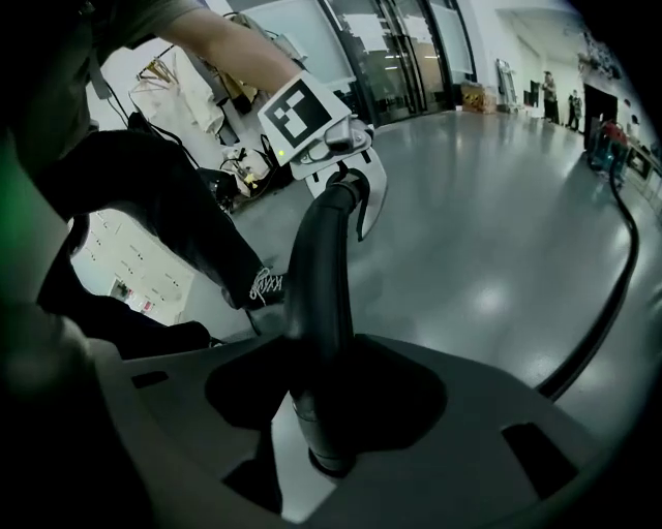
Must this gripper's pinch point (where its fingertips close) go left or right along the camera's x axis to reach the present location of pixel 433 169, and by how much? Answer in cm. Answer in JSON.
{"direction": "right", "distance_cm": 59.2}

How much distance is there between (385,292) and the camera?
40.5 centimetres

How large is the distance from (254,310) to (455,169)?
115.0 cm

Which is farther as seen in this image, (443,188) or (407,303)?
(443,188)

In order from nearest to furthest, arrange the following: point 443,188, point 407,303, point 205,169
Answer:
point 407,303, point 443,188, point 205,169

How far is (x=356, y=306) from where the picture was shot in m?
0.407

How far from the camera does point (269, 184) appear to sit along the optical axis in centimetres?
125.5

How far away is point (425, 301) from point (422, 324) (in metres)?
0.064

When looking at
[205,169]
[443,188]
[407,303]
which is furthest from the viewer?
[205,169]

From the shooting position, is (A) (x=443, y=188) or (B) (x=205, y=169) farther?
(B) (x=205, y=169)

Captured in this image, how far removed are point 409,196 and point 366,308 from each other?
532mm

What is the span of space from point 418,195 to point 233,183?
1334mm

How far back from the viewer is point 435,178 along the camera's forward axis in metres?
0.638

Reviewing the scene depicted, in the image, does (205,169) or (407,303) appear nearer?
(407,303)

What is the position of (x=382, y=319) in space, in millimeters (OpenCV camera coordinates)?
(138, 154, 361)

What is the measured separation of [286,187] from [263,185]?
0.202 meters

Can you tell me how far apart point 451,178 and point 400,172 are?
279 mm

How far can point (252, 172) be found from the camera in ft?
3.683

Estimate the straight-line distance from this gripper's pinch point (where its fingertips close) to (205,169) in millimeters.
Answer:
1534

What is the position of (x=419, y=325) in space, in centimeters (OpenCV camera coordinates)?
(21.7, 15.9, 31.7)

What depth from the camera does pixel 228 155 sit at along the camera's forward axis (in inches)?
40.09

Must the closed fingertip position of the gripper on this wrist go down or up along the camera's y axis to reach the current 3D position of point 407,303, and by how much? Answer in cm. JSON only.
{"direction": "down", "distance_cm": 6.3}

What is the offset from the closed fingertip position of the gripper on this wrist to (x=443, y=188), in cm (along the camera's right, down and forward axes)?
(53.5, -36.7, 47.0)

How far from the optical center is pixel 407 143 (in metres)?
1.019

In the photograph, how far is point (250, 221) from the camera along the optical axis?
1069 mm

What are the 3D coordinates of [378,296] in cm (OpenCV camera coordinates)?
(14.0, 10.4, 40.6)

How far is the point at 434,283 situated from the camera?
0.364 m
